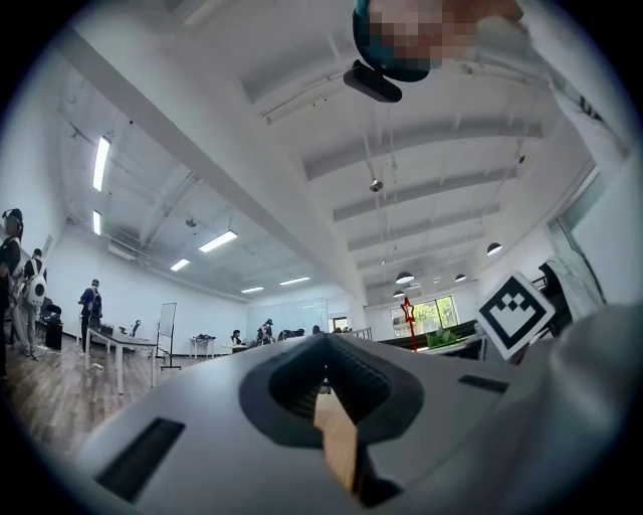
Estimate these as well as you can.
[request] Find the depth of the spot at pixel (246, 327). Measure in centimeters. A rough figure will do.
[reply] approximately 614 cm
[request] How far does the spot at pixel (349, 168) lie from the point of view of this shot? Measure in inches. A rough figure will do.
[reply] approximately 94 in
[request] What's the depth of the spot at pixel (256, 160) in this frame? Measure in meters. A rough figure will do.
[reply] approximately 1.27 m
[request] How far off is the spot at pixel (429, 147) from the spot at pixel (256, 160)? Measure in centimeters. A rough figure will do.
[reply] approximately 273 cm
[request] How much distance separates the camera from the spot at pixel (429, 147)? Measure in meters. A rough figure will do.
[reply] approximately 1.93 m
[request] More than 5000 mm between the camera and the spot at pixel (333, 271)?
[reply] no
